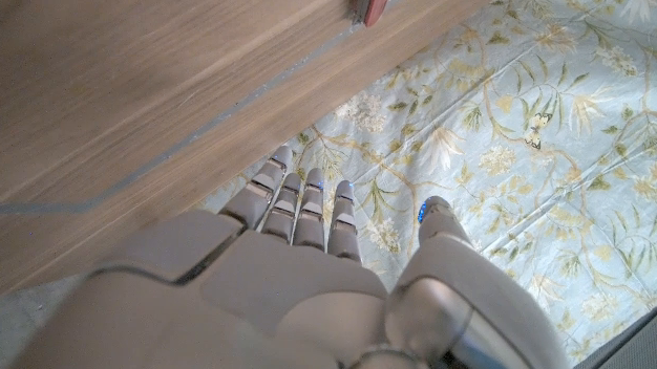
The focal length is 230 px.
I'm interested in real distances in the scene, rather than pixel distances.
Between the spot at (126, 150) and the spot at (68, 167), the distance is 4.6 cm.
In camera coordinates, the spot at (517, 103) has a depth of 56.1 cm.
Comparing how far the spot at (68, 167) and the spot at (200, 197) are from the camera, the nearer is the spot at (68, 167).
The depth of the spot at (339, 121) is 59.1 cm.
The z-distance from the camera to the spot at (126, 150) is 26.1 cm.
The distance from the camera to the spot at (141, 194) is 35.9 cm.
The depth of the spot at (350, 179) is 58.7 cm.
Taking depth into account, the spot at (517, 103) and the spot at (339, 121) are 43.4 cm apart.
